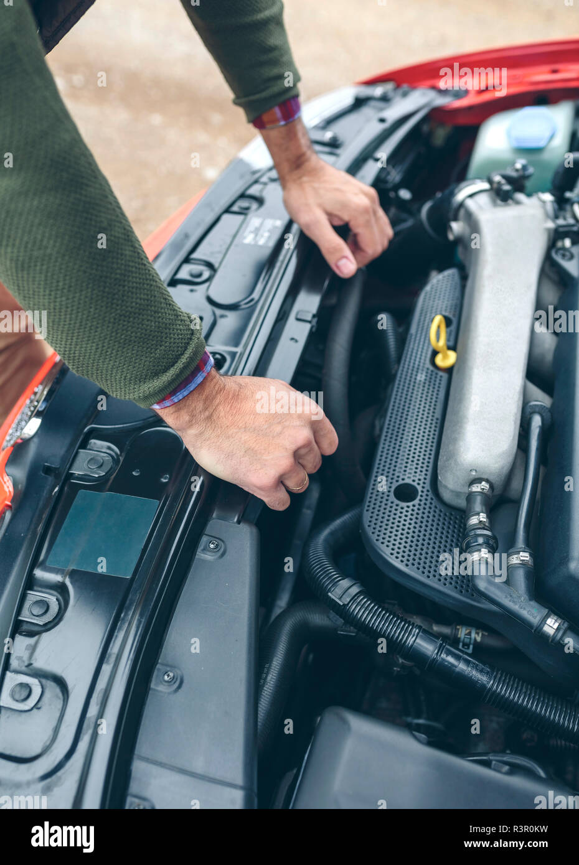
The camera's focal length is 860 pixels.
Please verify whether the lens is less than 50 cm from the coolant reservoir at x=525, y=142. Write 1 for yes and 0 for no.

0

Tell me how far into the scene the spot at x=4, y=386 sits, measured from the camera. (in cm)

about 121.9 cm

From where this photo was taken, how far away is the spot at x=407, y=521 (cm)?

about 84.0 cm

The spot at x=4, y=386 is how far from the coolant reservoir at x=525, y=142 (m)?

about 0.798 m

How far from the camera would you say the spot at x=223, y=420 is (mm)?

about 791 mm

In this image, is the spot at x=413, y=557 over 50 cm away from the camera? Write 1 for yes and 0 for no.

1

